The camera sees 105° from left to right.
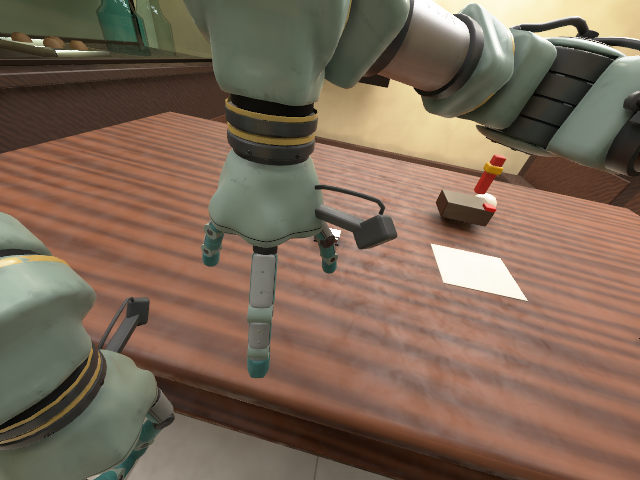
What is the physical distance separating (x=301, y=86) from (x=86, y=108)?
7.137 feet

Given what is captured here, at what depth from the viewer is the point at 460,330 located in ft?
1.443

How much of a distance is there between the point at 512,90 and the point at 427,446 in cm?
39.5

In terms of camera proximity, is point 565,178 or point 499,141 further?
point 565,178

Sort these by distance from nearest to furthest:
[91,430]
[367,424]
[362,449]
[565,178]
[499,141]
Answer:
[91,430], [499,141], [367,424], [362,449], [565,178]

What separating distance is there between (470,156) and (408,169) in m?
3.390

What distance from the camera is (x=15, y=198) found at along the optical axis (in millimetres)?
547

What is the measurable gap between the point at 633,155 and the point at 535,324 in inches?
16.47

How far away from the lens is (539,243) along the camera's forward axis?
72.7cm

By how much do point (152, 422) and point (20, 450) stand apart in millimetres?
116

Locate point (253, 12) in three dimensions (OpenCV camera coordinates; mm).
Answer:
(-30, -104, 113)

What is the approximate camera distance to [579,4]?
264.8cm

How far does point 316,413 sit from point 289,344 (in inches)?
3.79

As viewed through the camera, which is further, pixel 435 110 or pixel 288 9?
pixel 435 110

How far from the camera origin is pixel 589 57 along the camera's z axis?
0.196 meters

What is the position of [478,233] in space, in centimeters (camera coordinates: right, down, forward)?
(46.5, -1.9, 72.1)

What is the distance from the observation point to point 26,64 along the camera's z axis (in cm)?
125.6

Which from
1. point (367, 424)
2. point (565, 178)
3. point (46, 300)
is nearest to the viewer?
point (46, 300)

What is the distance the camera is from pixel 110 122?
171.8 cm

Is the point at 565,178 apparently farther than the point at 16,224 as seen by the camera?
Yes

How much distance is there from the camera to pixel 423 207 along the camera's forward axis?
31.60 inches

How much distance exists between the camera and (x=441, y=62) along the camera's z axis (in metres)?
0.175

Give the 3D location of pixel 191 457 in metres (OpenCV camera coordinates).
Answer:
(-0.463, 0.785, 0.887)
